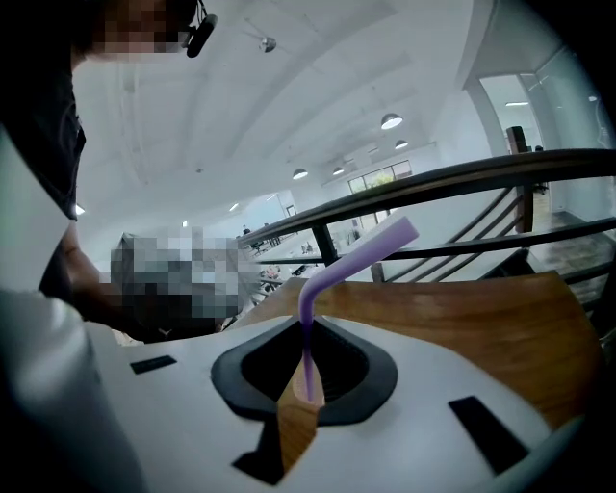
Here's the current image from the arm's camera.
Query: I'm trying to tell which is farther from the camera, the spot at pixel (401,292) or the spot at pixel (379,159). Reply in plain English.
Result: The spot at pixel (379,159) is further away.
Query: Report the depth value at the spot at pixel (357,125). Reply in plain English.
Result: 4.24 m from the camera.
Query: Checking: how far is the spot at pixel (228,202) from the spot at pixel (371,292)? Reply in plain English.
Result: Roughly 5.50 m.
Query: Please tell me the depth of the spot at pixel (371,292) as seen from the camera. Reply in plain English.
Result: Approximately 0.43 m.
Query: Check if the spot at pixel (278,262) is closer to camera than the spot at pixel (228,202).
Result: Yes
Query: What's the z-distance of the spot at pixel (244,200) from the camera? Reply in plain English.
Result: Approximately 5.16 m.
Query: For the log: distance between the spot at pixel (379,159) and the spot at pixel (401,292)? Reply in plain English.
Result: My estimate is 7.16 m.
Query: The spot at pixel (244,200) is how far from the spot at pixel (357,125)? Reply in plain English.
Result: My estimate is 5.09 m.
